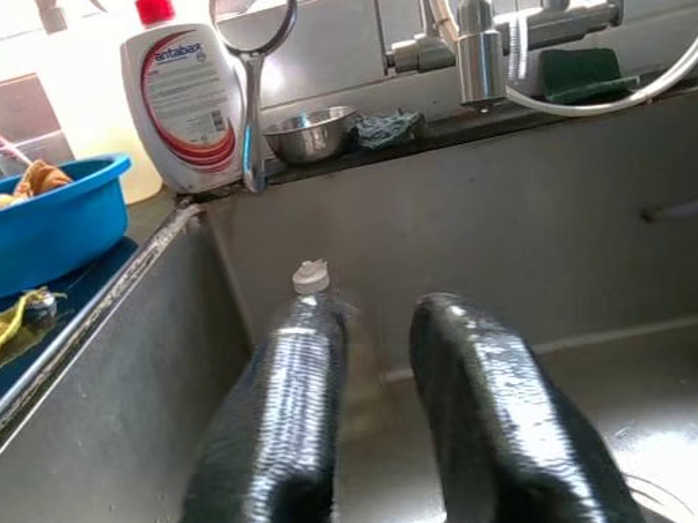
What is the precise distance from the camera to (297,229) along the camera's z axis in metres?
0.484

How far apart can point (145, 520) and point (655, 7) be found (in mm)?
548

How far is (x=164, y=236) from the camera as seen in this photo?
38.9cm

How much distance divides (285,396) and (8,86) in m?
0.539

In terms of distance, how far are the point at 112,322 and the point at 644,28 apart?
0.489 metres

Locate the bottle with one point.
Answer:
[311, 278]

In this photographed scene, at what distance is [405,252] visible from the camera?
1.624 ft

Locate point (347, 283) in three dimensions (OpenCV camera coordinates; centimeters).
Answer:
(-0.1, 2.1, 50.8)

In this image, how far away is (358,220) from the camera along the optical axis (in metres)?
0.481

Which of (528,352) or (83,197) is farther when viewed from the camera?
(83,197)

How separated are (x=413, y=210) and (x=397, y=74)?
0.396 feet

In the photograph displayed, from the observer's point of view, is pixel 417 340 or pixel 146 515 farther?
pixel 146 515

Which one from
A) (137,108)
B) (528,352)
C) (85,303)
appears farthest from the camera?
(137,108)

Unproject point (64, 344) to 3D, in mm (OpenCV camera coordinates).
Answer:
(-136, 40, 252)

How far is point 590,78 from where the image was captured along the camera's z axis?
0.463 meters

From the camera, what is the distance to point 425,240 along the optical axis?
49.0cm

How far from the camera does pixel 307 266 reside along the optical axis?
42.9 cm

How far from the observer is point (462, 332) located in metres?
0.076
